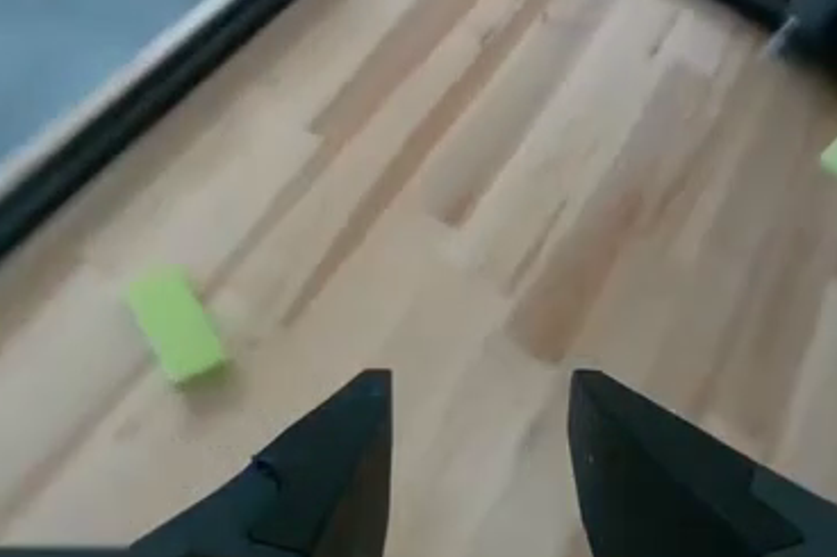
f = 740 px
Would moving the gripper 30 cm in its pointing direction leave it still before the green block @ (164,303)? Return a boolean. false
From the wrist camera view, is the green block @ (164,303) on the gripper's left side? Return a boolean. true
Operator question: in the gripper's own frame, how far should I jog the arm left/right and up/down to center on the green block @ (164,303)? 14.3 cm to the left / 8.3 cm down
